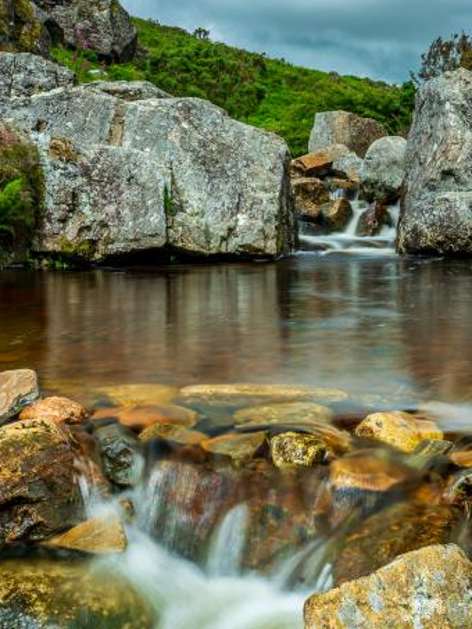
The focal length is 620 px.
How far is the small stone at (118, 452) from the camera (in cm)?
346.9
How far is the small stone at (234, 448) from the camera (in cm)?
347.3
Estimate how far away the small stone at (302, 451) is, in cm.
329.9
